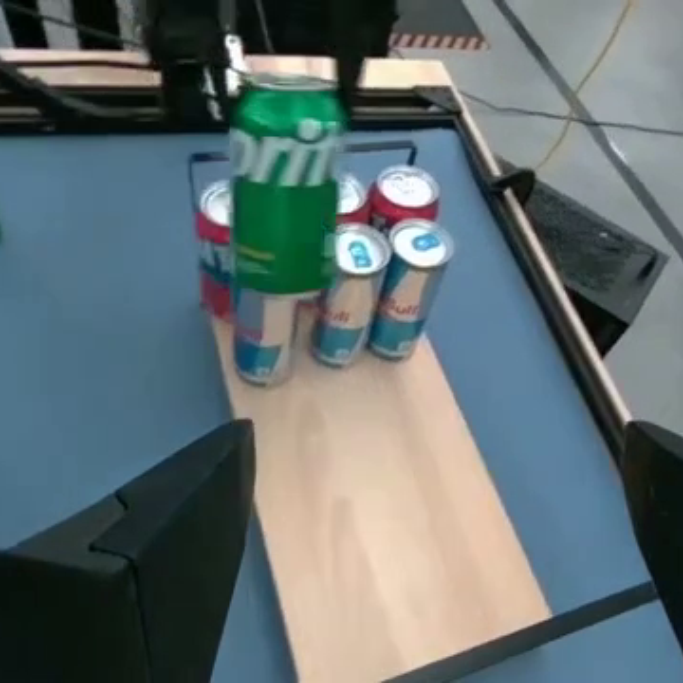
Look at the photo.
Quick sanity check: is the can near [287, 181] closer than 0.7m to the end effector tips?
Yes.

